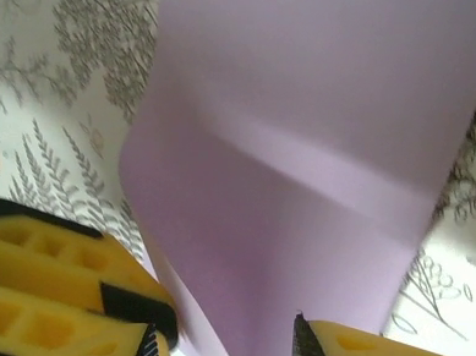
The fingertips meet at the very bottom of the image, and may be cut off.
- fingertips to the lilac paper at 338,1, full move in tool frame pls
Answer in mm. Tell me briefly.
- Go 25 mm right, 59 mm up and 42 mm forward.
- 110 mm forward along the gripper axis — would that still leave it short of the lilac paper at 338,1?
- no
